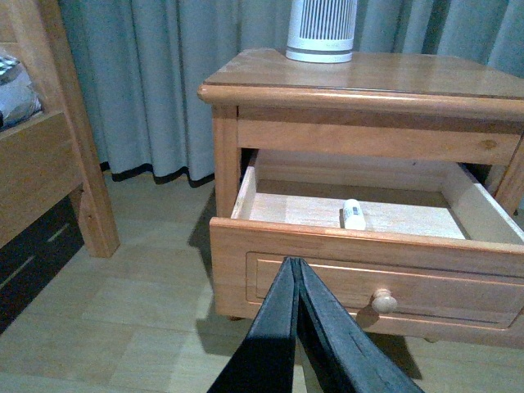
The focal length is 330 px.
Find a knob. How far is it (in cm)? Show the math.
Pixel: (385, 303)
Edge pixels: (372, 301), (396, 301)
Size in the image = 396 − 372 = 24 px
Physical size ≈ 2.3 cm
Depth = focal length × physical size / size in the image = 330 × 2.3 / 24 = 31.6 cm
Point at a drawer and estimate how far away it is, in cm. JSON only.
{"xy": [439, 245], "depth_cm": 30.6}
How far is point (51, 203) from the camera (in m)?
0.630
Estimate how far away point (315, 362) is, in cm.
7.3
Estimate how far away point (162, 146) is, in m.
1.103
